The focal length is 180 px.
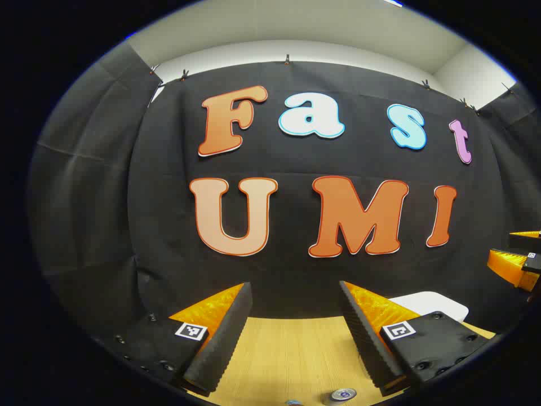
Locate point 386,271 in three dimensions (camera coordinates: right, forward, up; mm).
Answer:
(469, 584, -325)

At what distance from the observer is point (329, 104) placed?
60.5 centimetres

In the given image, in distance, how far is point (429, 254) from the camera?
0.56 meters

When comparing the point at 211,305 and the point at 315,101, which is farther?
the point at 315,101

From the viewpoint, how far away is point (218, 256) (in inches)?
25.59

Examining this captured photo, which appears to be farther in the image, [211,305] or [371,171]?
[371,171]

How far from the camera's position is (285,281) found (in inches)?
24.70

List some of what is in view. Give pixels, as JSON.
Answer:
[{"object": "wooden table", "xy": [293, 349]}, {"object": "bin", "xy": [434, 303]}]

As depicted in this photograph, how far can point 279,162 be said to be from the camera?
24.64 inches

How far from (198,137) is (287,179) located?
42.4cm

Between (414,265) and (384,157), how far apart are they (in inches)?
22.14

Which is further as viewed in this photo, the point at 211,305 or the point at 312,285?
the point at 312,285

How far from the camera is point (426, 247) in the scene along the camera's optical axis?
1.843ft

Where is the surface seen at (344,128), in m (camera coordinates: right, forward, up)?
(0.277, 0.603, 0.330)

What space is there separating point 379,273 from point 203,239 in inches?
28.40

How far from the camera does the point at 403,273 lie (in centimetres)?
57.4

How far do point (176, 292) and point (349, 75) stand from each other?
4.567 ft

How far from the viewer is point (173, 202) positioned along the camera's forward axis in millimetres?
670
